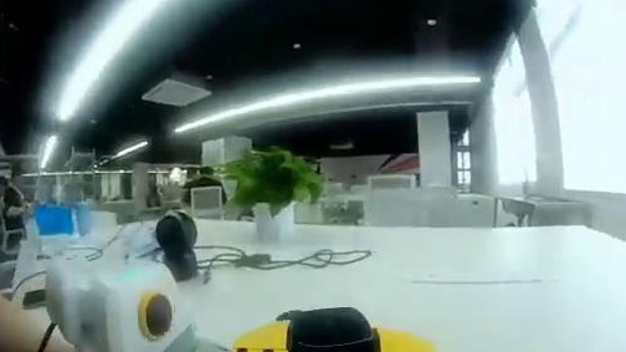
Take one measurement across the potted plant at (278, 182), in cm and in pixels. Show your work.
Actual span ~ 26.5 cm
Endpoints: (243, 208), (308, 162)
Span in pixels = sqrt((308 - 243)**2 + (208 - 162)**2) = 80 px
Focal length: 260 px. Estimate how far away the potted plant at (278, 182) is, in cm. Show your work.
Depth = focal length * actual span / span in pixels = 260 * 26.5 / 80 = 86.1 cm
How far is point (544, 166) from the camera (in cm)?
194.2
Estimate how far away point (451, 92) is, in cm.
427.7
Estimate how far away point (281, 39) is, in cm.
260.2
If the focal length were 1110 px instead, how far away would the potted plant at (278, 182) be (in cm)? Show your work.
Depth = focal length * actual span / span in pixels = 1110 * 26.5 / 80 = 367.7 cm
